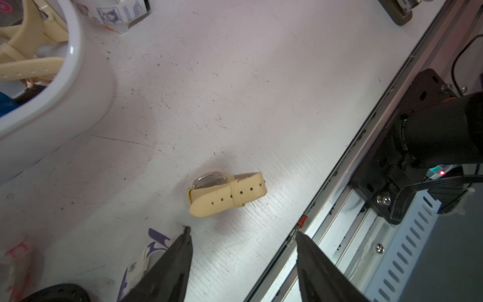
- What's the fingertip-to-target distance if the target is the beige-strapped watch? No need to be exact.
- 0.03 m
